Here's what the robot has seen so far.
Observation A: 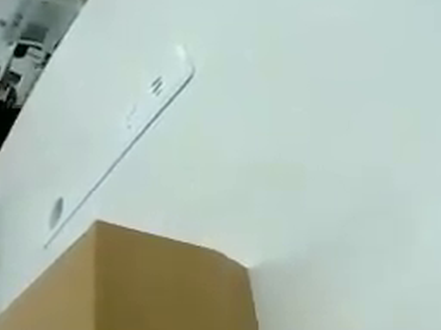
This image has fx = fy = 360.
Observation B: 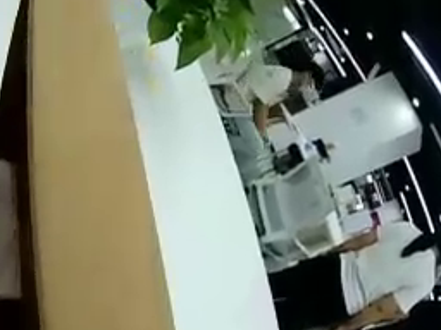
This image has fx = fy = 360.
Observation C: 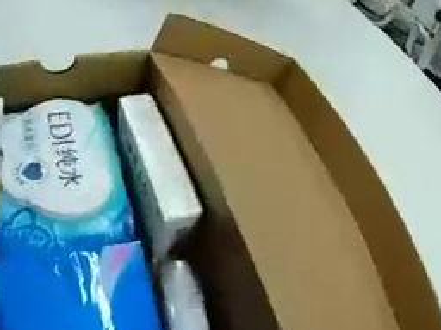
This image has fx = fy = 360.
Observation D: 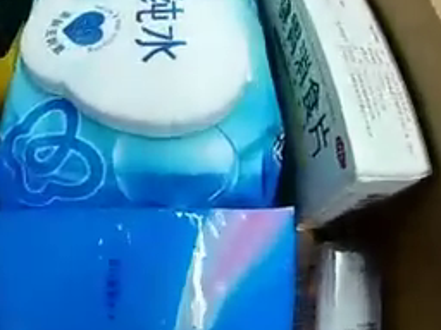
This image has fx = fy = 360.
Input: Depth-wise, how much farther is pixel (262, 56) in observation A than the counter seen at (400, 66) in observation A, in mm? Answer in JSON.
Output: {"answer_mm": 79}
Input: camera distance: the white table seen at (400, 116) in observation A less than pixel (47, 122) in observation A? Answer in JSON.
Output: {"answer": true}
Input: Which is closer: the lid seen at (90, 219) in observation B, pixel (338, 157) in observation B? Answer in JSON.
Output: {"answer": "lid seen at (90, 219) in observation B"}
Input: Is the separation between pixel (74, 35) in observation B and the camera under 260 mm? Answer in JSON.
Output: {"answer": true}
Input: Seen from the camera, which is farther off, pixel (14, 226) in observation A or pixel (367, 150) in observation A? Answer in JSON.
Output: {"answer": "pixel (14, 226) in observation A"}
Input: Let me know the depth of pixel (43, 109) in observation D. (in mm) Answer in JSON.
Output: {"answer_mm": 102}
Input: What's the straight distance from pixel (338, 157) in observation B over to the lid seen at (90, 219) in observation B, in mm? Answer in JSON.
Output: {"answer_mm": 6030}
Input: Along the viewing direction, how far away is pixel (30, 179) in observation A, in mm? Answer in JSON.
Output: {"answer_mm": 573}
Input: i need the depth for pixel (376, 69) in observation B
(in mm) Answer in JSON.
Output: {"answer_mm": 5696}
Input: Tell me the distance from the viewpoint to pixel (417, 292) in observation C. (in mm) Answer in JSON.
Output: {"answer_mm": 247}
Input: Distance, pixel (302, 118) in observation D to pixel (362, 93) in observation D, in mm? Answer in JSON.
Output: {"answer_mm": 29}
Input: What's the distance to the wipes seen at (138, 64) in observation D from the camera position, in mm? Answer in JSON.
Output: {"answer_mm": 102}
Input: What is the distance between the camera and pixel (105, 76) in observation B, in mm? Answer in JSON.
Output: {"answer_mm": 136}
